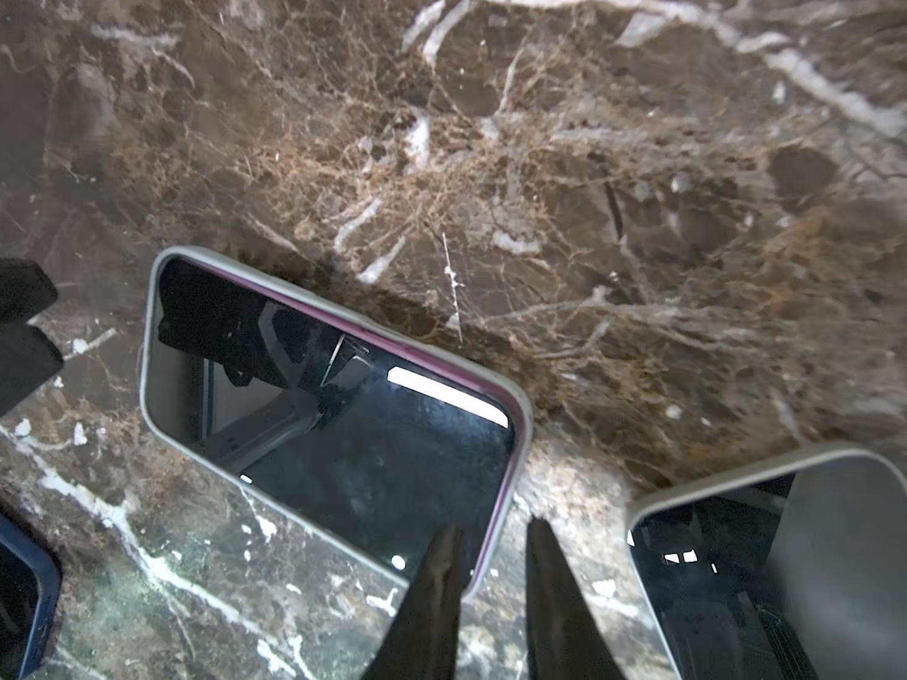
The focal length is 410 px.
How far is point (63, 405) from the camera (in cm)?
19.1
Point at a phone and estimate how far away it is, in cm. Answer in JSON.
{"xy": [368, 431], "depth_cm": 13.8}
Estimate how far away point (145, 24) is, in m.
0.165
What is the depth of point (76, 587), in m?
0.197
